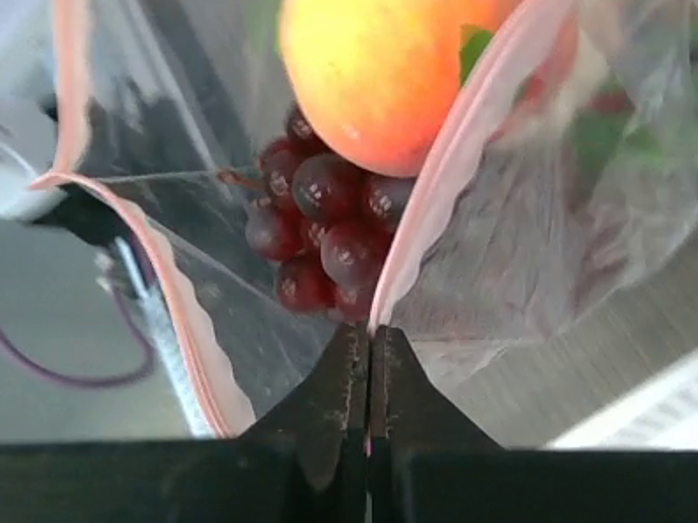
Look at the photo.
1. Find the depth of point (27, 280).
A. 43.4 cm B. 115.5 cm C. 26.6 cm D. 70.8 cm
D
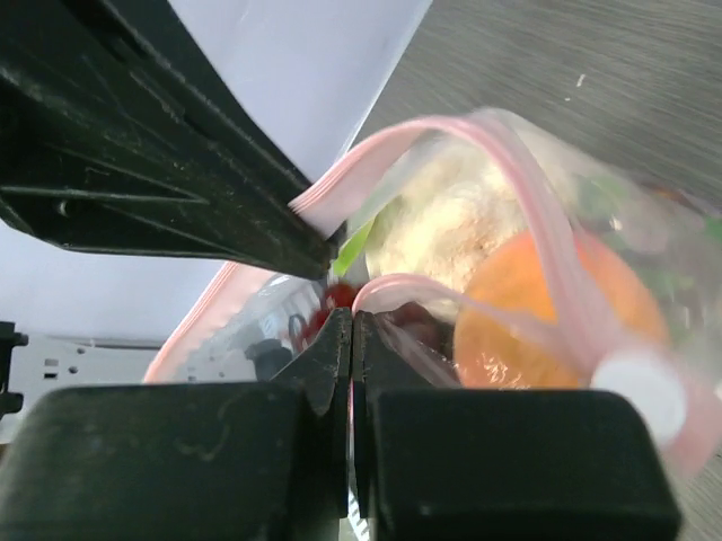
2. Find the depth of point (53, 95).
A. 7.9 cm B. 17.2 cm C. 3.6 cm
A
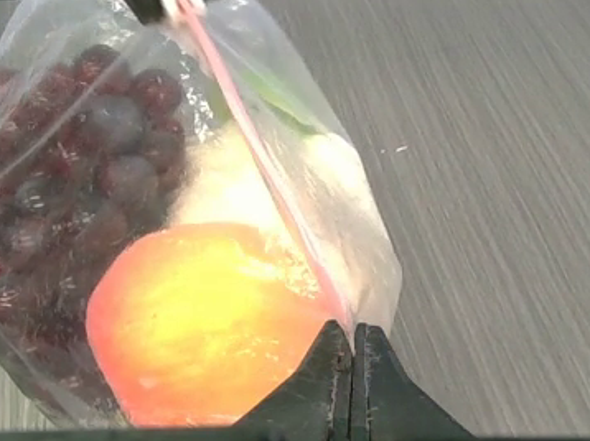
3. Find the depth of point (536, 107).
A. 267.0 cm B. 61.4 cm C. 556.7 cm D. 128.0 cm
B
